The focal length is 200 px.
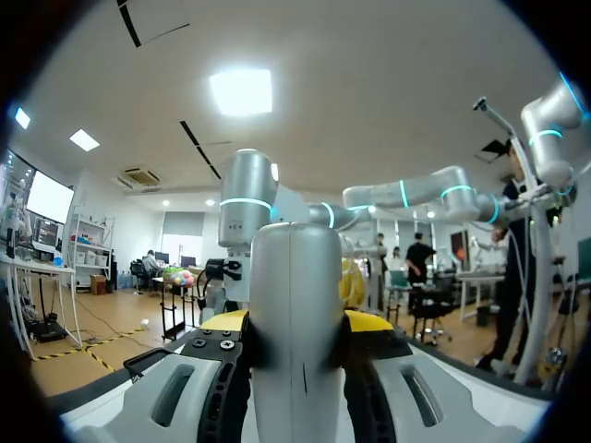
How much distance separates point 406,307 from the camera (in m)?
3.52

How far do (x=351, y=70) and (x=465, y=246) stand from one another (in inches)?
212.00

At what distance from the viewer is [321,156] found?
287.3 cm

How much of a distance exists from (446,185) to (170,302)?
14.395 feet

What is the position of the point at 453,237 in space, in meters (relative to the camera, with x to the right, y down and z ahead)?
(4.493, 0.267, 4.436)

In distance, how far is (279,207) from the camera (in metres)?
0.40

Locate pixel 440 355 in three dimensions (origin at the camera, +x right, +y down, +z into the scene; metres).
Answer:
(0.328, 0.299, 0.296)

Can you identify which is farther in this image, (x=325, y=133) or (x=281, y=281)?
(x=325, y=133)

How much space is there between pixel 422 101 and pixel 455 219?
1891mm

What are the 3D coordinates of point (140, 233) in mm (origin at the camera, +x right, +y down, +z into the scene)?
(-4357, 148, 4039)

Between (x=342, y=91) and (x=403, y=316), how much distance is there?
11.834 ft

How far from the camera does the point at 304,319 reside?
0.259ft

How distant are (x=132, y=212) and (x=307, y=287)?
5.76 meters

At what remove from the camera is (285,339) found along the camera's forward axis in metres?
0.08

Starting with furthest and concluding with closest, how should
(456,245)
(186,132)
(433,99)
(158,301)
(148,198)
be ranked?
(456,245) > (148,198) > (158,301) > (186,132) > (433,99)

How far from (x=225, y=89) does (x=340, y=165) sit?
2191 mm

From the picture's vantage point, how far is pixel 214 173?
10.906ft

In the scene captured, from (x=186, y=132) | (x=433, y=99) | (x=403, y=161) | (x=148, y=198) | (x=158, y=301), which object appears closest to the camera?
(x=433, y=99)

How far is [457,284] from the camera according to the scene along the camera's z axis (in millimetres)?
2736

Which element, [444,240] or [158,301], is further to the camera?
[444,240]

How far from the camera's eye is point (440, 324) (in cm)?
198.2

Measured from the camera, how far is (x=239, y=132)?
2.26 meters

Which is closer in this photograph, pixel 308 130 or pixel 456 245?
pixel 308 130
